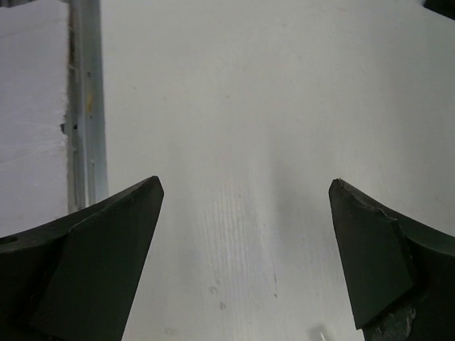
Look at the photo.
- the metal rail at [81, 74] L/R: Left.
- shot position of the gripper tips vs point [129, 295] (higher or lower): Higher.
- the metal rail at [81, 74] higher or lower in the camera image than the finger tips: Higher.
